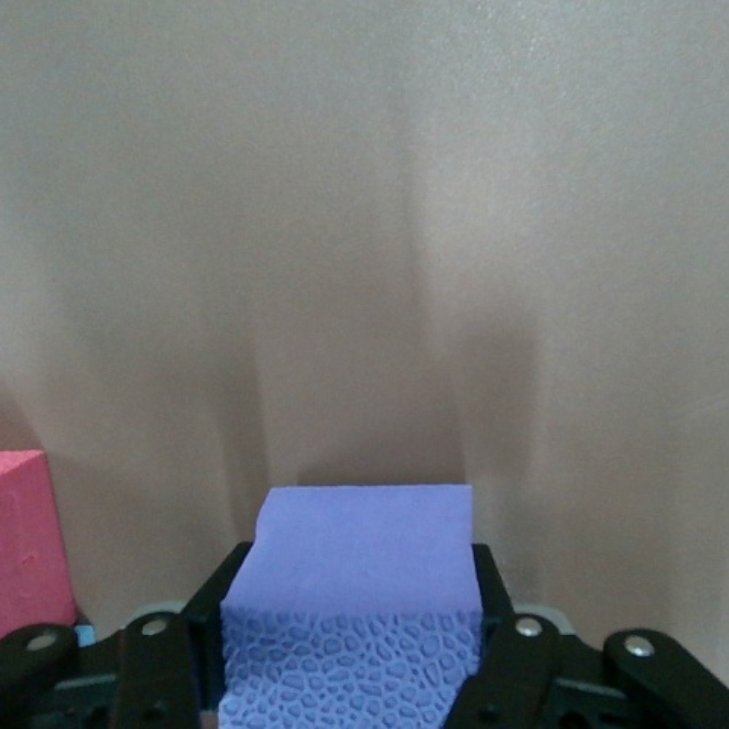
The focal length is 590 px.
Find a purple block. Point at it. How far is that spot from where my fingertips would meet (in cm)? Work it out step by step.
Where the fingertips would meet: at (361, 593), depth ≈ 16.4 cm
Purple block: at (351, 608), depth ≈ 12.2 cm
Ahead = object depth - fingertip depth = 12.2 - 16.4 = -4.2 cm
Right of the fingertips ≈ 0.1 cm
Down from the fingertips ≈ -1.3 cm
Total distance = √(ahead² + right² + down²) = √((-4.2)² + 0.1² + (-1.3)²) = 4.4 cm
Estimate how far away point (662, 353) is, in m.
0.168
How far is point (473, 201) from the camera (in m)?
0.161
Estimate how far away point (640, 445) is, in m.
0.175
